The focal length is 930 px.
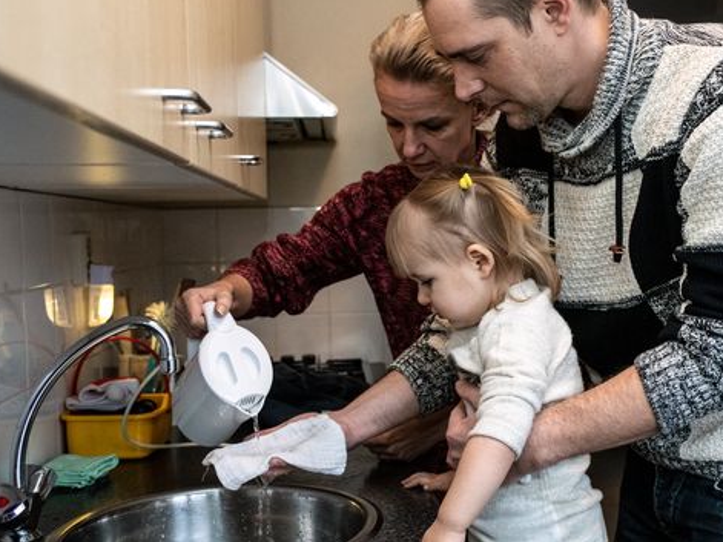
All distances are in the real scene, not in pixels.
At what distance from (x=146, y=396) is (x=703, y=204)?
3.47ft

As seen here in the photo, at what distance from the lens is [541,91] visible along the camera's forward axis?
45.6 inches

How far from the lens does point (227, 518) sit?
1.44m

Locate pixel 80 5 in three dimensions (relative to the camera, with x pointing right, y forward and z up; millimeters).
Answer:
(-188, 637, 178)

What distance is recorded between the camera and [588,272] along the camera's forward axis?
124cm

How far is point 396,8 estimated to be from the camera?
255 cm

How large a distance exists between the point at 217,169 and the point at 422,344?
0.42 meters

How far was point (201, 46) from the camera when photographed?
1.17m

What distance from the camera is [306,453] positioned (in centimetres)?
134

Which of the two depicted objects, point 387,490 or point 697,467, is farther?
point 387,490

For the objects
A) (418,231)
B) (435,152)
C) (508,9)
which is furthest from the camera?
(435,152)

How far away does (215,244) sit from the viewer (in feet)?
8.60

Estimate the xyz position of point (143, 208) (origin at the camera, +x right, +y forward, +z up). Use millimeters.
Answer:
(-553, 2397, 159)

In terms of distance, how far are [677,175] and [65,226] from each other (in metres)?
1.07

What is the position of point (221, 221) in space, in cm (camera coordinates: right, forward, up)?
(-39, 262, 14)

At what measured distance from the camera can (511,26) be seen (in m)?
1.11

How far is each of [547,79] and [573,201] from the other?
19 cm

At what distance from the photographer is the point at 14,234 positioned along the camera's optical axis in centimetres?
141

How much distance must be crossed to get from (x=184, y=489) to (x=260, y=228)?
127cm

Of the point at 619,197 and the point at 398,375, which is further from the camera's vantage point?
the point at 398,375

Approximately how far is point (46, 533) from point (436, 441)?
0.63 m

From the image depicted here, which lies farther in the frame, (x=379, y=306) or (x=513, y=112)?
(x=379, y=306)

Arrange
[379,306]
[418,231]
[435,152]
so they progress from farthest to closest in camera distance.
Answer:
[379,306], [435,152], [418,231]
